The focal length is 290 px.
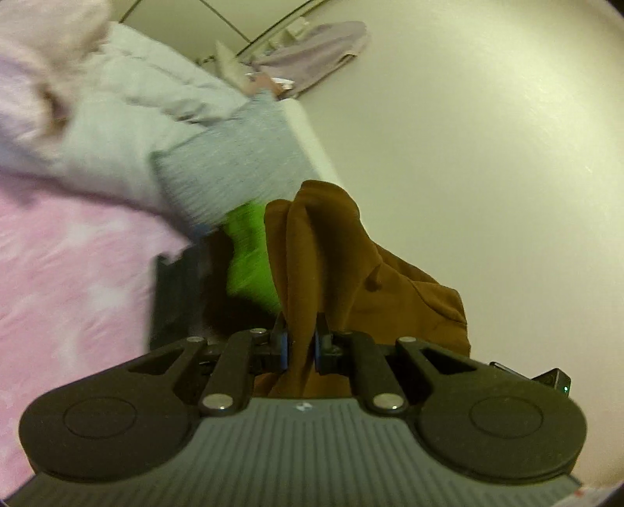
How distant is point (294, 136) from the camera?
71.9cm

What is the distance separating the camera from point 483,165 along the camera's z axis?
77.2 centimetres

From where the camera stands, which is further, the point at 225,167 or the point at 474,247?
the point at 474,247

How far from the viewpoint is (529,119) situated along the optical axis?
70.1cm

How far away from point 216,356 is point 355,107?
120.0 centimetres

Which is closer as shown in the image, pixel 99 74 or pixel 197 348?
pixel 197 348

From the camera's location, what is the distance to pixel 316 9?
1397mm

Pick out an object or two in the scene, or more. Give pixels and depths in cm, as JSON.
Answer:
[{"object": "brown fleece garment", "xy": [331, 257], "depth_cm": 16.8}, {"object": "pink rose-patterned blanket", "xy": [70, 273], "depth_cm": 37.8}, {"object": "bare wall", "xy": [487, 155], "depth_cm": 76.9}]

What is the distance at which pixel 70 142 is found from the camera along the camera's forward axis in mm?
358

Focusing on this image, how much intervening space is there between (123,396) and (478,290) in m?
0.843

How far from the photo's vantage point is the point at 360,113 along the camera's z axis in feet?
3.498

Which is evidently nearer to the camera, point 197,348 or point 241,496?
point 241,496

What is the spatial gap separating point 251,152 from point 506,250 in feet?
2.385

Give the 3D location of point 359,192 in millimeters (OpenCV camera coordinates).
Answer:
(192, -198, 974)

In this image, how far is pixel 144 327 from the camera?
459 mm

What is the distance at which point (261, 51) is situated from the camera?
1478 mm

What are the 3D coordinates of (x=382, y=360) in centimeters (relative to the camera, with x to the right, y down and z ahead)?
(2.4, 3.3, 8.2)

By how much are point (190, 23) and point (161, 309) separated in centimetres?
167.6
